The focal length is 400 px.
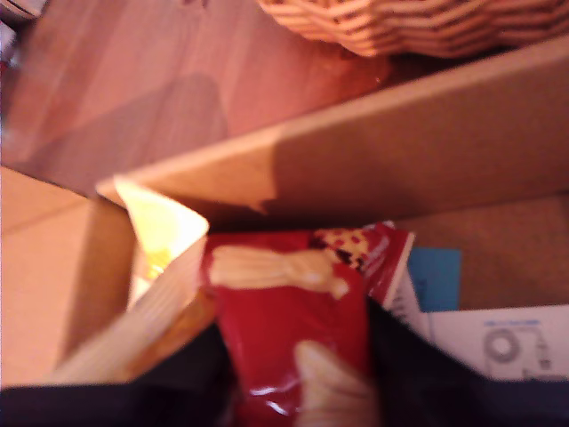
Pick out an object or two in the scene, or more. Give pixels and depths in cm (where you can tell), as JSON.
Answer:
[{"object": "box wall", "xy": [401, 159], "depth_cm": 11.1}, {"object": "cream-yellow bag", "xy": [150, 267]}, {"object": "red bag", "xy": [293, 329], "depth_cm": 8.7}]

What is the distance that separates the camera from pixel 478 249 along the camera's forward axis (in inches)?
5.27

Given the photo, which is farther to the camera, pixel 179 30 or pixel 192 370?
pixel 179 30

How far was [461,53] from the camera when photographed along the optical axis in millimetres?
153

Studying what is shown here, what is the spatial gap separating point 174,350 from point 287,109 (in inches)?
5.14

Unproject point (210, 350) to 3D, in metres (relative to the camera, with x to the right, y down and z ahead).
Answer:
(-0.018, 0.030, 0.092)

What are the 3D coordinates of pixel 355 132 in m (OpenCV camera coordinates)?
(0.016, -0.021, 0.099)

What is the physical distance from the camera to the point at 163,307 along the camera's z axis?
99mm

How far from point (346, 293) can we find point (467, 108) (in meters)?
0.051

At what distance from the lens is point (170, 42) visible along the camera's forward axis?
25.6cm

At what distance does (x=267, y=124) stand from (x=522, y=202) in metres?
0.114

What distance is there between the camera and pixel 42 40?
0.350 m

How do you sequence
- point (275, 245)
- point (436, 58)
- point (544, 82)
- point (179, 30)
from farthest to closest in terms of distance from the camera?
point (179, 30)
point (436, 58)
point (275, 245)
point (544, 82)

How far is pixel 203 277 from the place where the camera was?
0.321 ft

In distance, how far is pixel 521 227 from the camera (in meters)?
0.130

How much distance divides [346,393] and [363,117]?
0.061 metres

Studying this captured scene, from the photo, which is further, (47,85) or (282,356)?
(47,85)

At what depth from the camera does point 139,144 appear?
0.770ft
